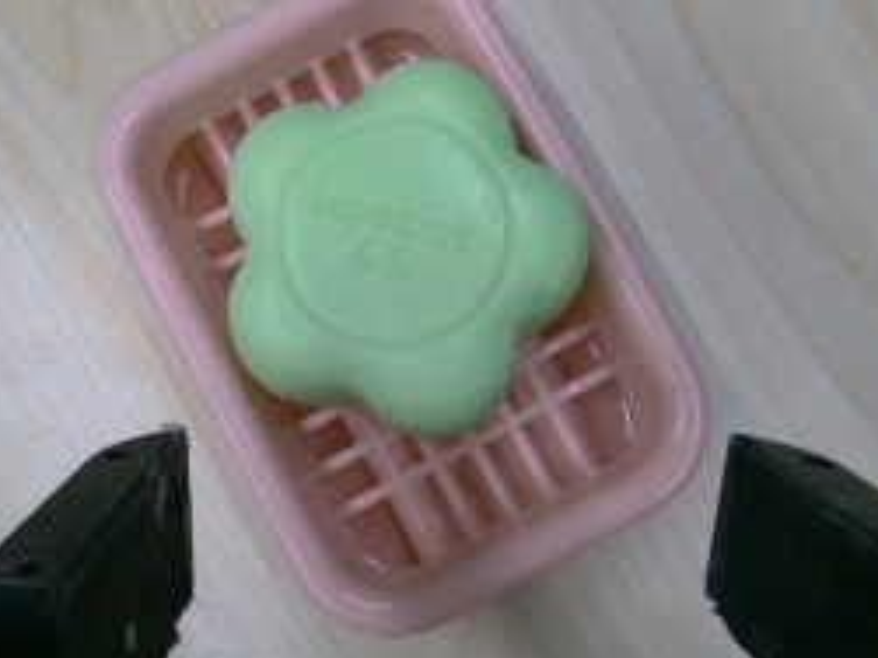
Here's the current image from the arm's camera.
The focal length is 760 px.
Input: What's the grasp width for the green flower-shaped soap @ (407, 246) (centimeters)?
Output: roughly 5.8 cm
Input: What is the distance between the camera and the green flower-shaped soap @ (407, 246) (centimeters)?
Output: roughly 12.3 cm
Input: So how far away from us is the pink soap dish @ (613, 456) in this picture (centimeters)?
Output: roughly 15.2 cm
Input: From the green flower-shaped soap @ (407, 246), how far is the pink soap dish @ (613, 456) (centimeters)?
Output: roughly 6.2 cm
